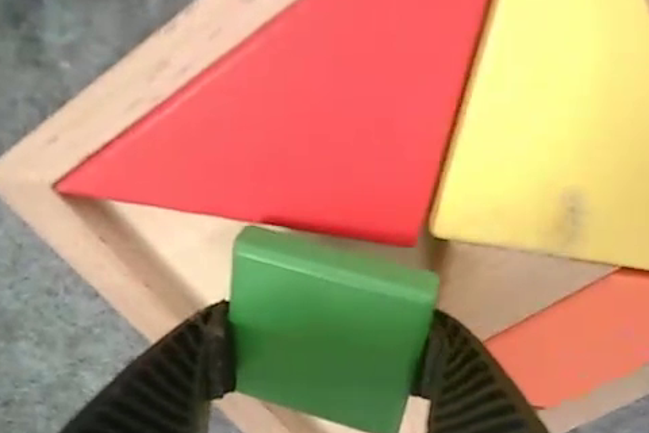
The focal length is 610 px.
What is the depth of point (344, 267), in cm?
10.5
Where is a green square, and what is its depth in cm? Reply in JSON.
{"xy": [335, 294], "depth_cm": 10.5}
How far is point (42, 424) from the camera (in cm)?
15.7
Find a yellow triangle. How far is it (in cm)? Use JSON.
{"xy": [580, 119], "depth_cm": 11.0}
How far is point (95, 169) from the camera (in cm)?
11.6
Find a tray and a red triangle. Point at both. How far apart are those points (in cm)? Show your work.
Tray: pixel (135, 91), depth ~ 11.0 cm
Red triangle: pixel (323, 104), depth ~ 11.0 cm
Offset across the image ~ 3.4 cm
Depth offset = 11.0 - 11.0 = 0.0 cm
Total distance = sqrt(offset across the image**2 + depth offset**2) = sqrt(3.4**2 + 0.0**2) = 3.4 cm
